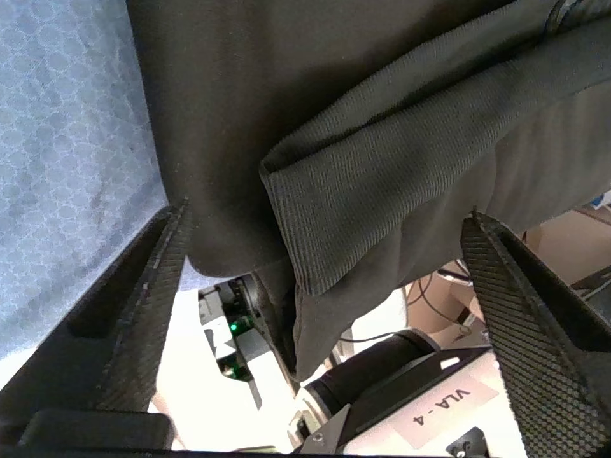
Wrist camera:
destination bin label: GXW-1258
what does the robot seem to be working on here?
handling or folding a garment
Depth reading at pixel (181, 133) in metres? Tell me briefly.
About 0.165 m.
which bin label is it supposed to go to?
GXW-1258
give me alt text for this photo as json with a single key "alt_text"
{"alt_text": "wrist camera view of two dark textured gripper fingers over a dark garment with a ribbed band, with a blue patterned surface on the left and another robot arm below"}
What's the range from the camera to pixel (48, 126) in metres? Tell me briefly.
About 0.164 m.
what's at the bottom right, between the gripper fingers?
part of a white and black robot arm
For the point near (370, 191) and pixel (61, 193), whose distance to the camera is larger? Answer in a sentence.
The point near (370, 191) lies farther out.
